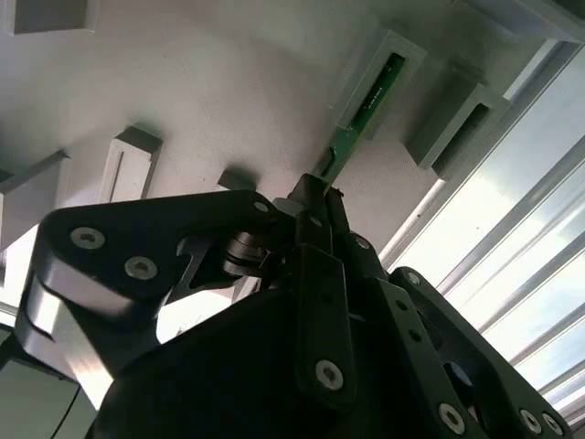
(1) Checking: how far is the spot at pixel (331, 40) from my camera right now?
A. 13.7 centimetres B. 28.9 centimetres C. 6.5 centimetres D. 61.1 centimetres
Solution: A
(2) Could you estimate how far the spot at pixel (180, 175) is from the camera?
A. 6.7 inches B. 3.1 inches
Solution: A
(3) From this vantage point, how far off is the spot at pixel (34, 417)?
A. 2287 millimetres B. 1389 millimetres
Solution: B
